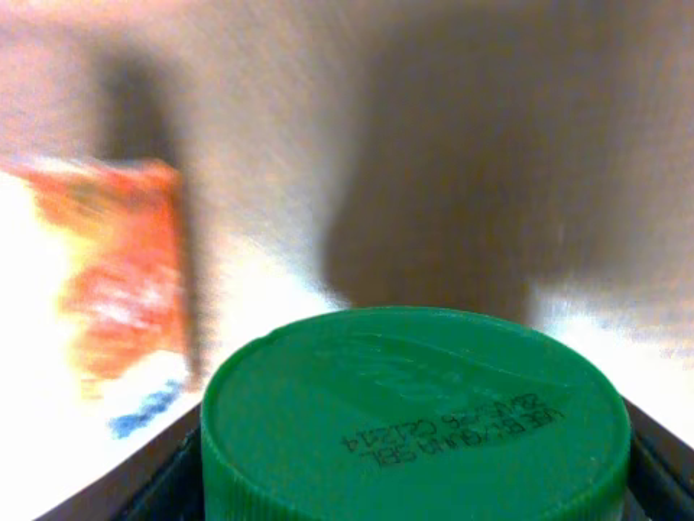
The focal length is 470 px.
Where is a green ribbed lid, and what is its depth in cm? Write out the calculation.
Pixel: (393, 413)
Edges: (203, 414), (625, 414)
Size in pixels = 625 - 203 = 422 px
True size ≈ 6.4 cm
Distance = focal length * true size / size in pixels = 470 * 6.4 / 422 = 7.1 cm
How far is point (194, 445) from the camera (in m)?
0.071
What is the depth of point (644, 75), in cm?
11.0
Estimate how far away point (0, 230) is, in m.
0.087
